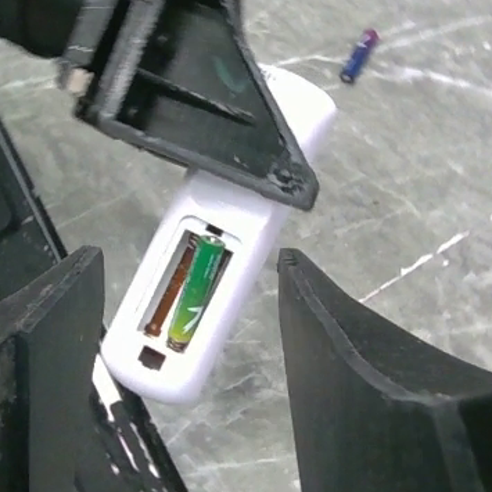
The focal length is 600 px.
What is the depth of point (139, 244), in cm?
38.6
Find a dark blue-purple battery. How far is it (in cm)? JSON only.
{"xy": [369, 40], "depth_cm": 42.6}
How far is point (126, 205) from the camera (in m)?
0.399
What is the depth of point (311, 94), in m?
0.242
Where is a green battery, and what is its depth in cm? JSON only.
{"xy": [209, 254], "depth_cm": 23.9}
